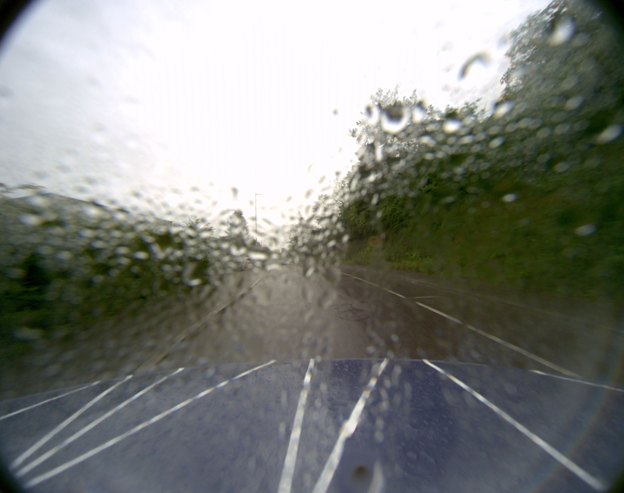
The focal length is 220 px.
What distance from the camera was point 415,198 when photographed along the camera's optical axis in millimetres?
14696

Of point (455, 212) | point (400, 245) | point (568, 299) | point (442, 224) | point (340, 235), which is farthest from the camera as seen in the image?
point (340, 235)

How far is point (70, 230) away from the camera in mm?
3600

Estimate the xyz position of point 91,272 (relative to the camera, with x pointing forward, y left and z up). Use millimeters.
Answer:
(4348, 4407, -474)

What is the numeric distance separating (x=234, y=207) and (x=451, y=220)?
22.1 metres

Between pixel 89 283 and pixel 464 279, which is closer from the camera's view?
pixel 89 283

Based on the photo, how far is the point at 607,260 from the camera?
4909 mm

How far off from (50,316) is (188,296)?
13.4 feet

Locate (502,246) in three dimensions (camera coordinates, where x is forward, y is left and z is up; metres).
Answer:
(8.12, -7.01, 0.08)

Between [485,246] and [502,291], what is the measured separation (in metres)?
2.43

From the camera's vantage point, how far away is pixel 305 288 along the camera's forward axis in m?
9.41

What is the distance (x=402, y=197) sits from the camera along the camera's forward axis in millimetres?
16656

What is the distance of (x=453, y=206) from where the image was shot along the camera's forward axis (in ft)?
37.4

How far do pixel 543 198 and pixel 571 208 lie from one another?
1004mm

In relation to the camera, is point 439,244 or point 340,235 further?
point 340,235

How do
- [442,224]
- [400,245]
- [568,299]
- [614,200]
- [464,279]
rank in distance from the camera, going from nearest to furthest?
[614,200]
[568,299]
[464,279]
[442,224]
[400,245]

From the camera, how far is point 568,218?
220 inches

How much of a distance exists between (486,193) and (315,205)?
43.8m

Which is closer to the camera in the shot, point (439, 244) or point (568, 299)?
point (568, 299)

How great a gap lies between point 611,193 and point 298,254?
64.6 meters

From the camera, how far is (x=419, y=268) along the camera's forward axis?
1220 centimetres

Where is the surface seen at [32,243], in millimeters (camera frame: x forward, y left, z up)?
(3270, 4187, 87)

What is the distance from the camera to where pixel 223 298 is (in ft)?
24.1
